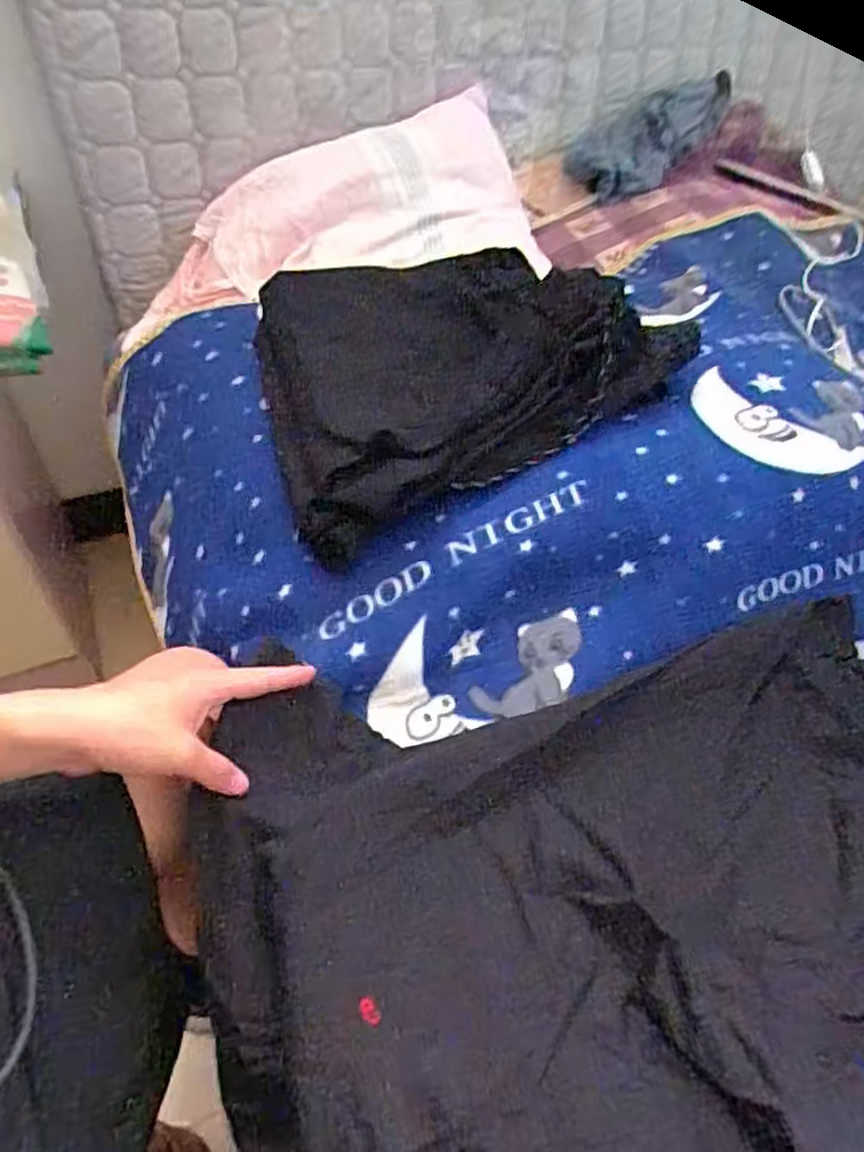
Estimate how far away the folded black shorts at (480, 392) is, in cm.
68.9
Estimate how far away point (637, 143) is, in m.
1.18
